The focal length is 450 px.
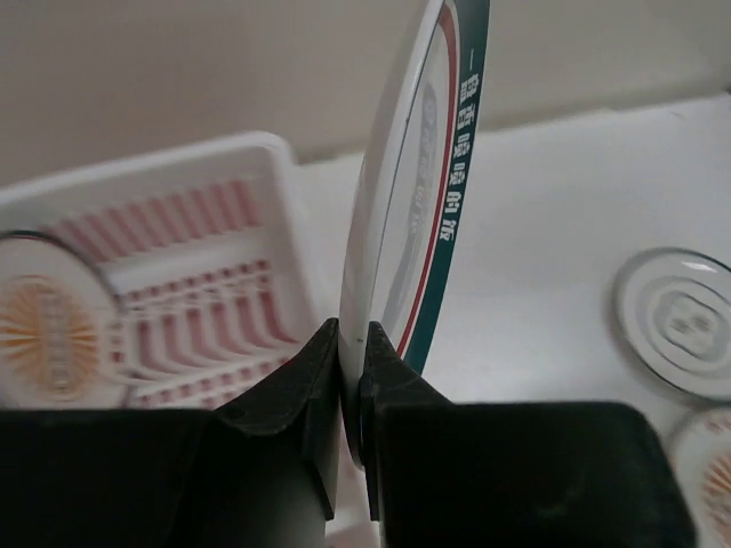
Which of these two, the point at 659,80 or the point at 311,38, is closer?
the point at 311,38

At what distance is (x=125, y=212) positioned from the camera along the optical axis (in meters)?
0.42

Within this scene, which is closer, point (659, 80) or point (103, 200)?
point (103, 200)

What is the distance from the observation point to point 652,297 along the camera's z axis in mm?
514

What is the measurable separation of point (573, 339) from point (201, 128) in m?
0.48

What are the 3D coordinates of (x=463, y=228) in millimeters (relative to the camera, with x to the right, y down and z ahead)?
(116, -63, 549)

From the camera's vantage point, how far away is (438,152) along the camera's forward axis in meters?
0.21

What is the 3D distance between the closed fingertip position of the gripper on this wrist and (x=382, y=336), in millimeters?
26

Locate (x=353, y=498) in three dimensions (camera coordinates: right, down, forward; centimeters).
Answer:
(-1.2, 17.5, 35.7)

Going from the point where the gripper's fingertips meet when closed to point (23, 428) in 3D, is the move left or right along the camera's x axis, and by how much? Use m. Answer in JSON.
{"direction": "left", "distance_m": 0.020}

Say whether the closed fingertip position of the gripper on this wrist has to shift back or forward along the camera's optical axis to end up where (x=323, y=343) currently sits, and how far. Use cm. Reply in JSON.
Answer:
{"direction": "back", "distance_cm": 3.0}

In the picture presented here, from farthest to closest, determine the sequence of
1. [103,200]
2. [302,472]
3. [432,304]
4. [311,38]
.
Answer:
1. [311,38]
2. [103,200]
3. [432,304]
4. [302,472]

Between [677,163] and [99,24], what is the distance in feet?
2.29

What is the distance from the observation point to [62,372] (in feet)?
1.19

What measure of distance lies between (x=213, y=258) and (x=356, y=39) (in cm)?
27.9

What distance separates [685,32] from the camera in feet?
1.83

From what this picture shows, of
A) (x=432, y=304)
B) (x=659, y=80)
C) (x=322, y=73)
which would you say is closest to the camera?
(x=432, y=304)

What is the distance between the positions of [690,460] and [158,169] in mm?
575

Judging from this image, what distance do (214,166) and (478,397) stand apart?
34.5 cm

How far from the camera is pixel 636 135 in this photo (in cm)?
62.9

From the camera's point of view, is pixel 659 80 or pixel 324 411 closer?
pixel 324 411

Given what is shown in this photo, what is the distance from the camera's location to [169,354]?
451 millimetres

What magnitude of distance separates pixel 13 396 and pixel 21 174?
314mm

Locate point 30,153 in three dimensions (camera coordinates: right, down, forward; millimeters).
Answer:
(-365, -137, 477)

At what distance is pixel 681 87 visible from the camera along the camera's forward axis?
2.137ft

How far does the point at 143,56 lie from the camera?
16.25 inches

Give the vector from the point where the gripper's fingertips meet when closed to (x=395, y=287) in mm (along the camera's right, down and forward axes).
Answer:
(18, -13, 52)
